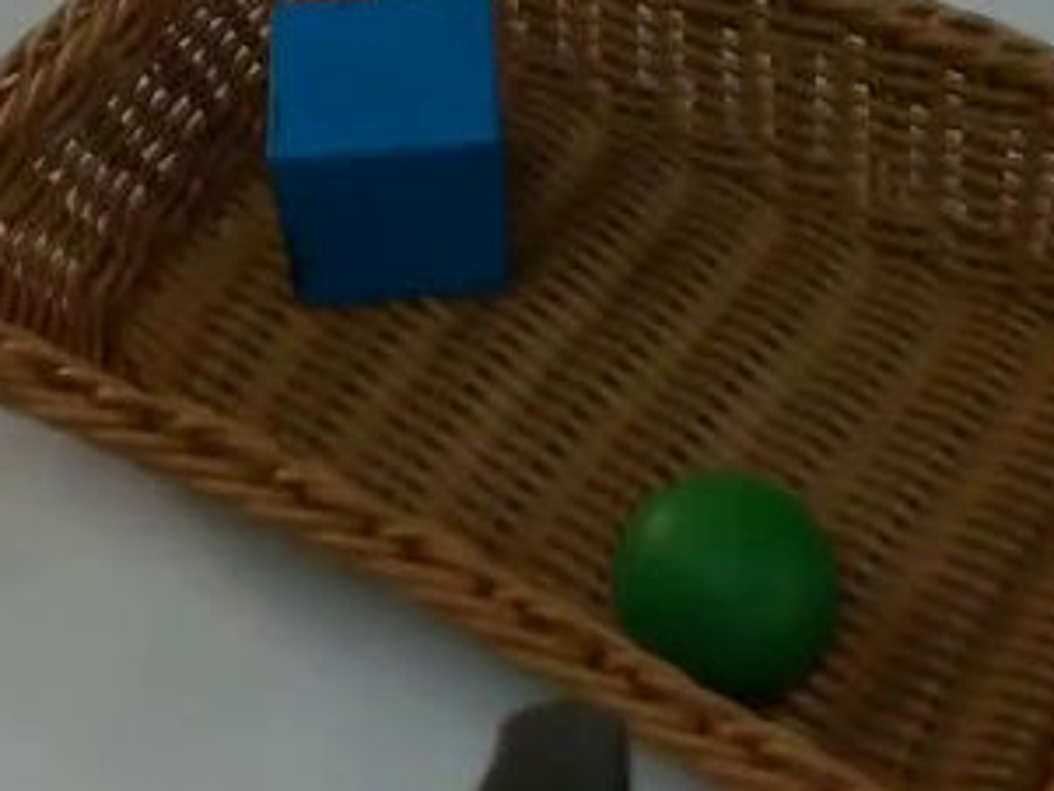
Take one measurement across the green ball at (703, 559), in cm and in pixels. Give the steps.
True span ~ 4.6 cm
Endpoints: (633, 513), (832, 645)
Span in the image = sqrt((832 - 633)**2 + (645 - 513)**2) = 239 px
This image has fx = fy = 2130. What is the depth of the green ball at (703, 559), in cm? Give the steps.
Distance = focal length * true span / span in the image = 2130 * 4.6 / 239 = 41.0 cm
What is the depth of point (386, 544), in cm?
39.9
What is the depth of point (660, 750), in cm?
37.4
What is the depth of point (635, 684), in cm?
37.5
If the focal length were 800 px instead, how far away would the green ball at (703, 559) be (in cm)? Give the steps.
Distance = focal length * true span / span in the image = 800 * 4.6 / 239 = 15.4 cm
